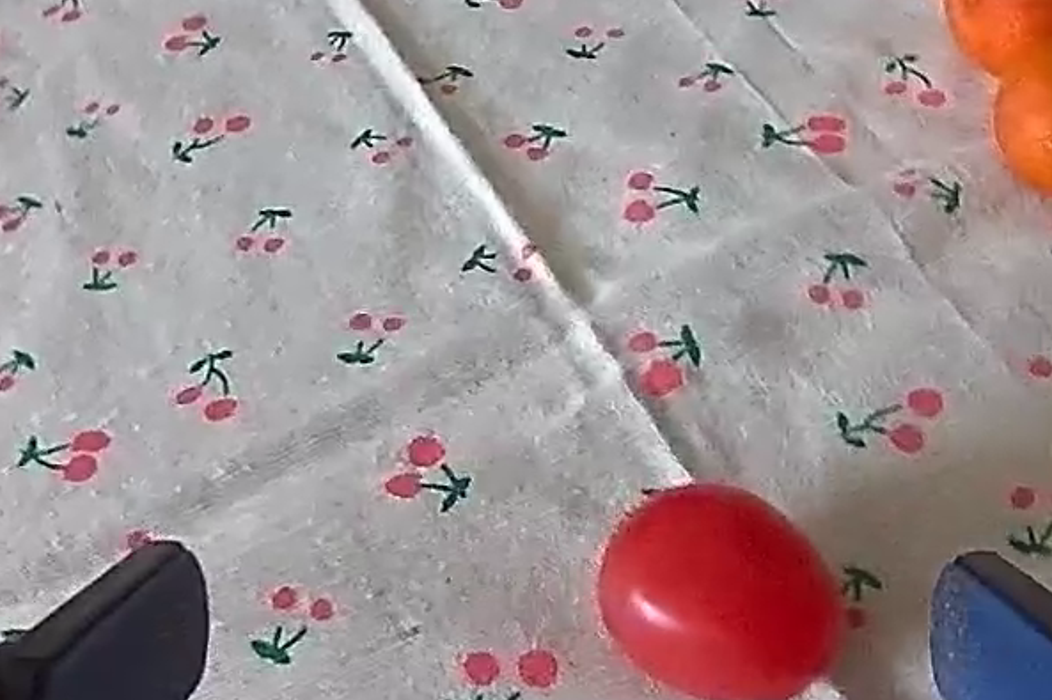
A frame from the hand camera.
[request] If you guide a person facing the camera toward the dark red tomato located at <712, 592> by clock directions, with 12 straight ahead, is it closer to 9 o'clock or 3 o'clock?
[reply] 9 o'clock
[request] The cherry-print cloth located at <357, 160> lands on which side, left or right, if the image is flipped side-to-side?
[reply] right
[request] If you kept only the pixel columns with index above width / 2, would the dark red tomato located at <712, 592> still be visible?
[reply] yes
